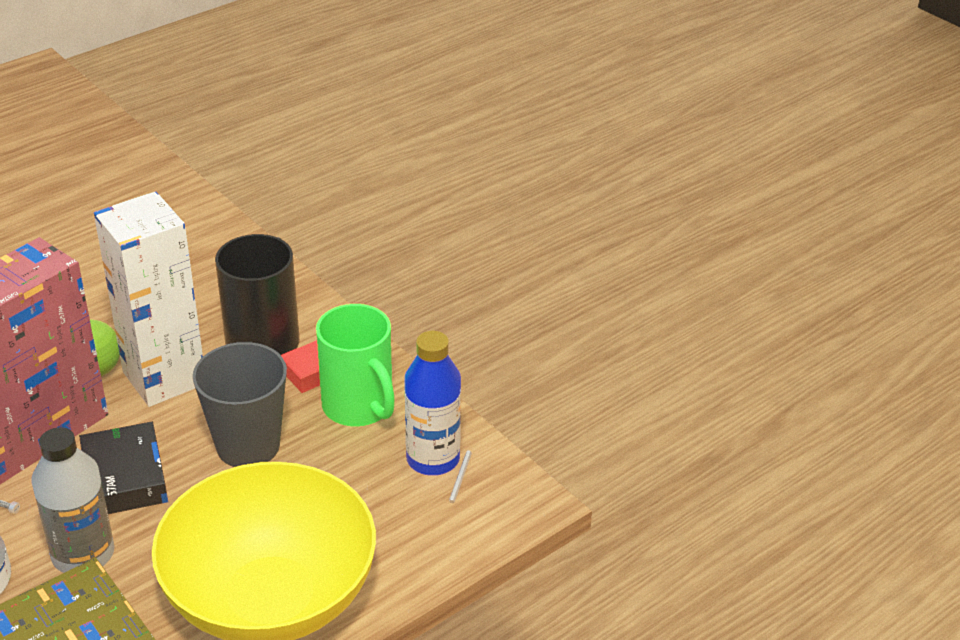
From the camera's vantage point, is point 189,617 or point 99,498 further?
point 99,498

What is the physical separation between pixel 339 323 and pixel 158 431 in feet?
0.699

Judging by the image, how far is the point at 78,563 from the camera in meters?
1.333

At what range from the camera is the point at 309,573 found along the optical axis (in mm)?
1343

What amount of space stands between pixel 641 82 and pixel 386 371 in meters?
2.344

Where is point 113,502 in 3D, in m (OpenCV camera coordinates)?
(-0.347, 0.173, 1.392)

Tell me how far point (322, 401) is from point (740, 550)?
116.0 cm

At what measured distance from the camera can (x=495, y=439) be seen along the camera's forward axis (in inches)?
58.61

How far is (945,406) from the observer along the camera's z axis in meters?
2.740

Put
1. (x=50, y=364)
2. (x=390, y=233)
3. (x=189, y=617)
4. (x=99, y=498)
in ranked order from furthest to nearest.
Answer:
(x=390, y=233), (x=50, y=364), (x=99, y=498), (x=189, y=617)

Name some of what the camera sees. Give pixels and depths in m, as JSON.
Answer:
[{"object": "mug", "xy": [258, 298], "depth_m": 1.513}, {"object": "box", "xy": [150, 295], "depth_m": 1.437}]

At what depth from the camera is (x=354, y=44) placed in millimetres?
3762

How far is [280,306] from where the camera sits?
1.533 m

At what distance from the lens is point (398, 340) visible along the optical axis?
2.861 meters

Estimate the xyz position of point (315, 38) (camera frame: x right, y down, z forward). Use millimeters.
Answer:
(-424, -725, 3783)

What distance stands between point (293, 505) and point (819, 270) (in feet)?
6.306

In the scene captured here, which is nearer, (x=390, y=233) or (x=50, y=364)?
(x=50, y=364)

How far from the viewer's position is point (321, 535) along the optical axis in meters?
1.361
